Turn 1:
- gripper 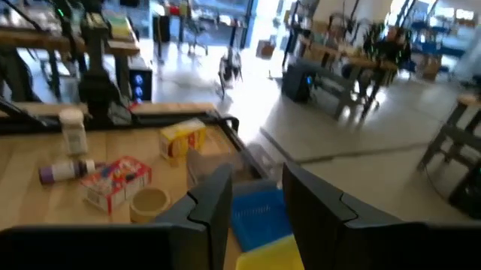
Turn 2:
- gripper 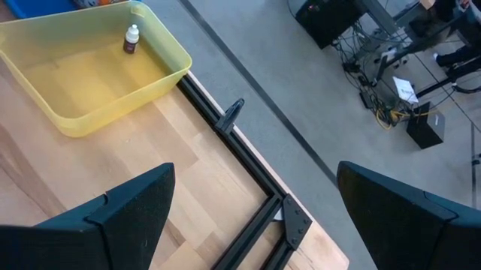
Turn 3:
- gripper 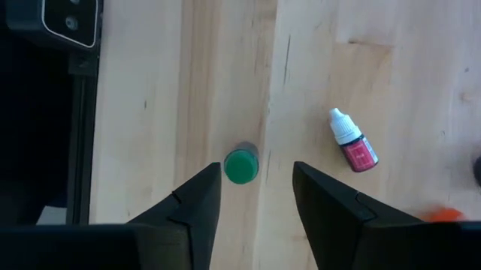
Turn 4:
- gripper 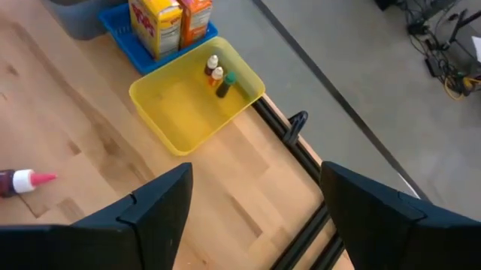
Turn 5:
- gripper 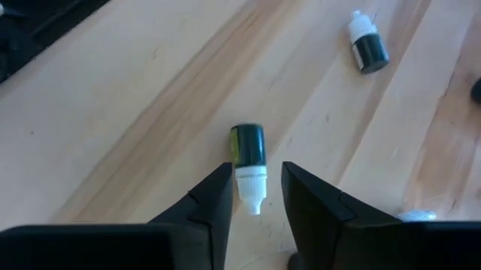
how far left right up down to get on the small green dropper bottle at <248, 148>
0.6 cm left and 0.3 cm up
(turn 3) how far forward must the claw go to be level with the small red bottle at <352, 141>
around 5.8 cm
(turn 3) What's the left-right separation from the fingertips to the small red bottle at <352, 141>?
6.7 cm right
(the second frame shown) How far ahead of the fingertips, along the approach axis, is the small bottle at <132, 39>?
around 28.1 cm
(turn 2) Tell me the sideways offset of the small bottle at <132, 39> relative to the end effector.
16.4 cm left
